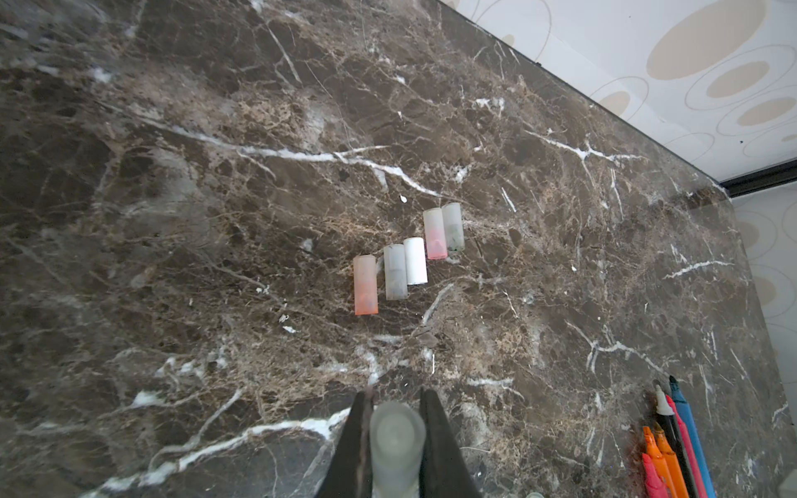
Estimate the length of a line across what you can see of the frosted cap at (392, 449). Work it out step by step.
Real size ≈ 1.3 cm
Edges: (370, 449), (423, 449)
Size in the image = 423 - 370 = 53 px
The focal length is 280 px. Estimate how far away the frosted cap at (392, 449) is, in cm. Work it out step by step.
Depth = focal length · real size / size in the image = 280 · 1.3 / 53 = 6.9 cm
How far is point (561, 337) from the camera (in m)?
0.267
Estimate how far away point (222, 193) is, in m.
0.166
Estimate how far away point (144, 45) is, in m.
0.165
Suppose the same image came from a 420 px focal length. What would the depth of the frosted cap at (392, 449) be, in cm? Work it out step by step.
Depth = focal length · real size / size in the image = 420 · 1.3 / 53 = 10.3 cm
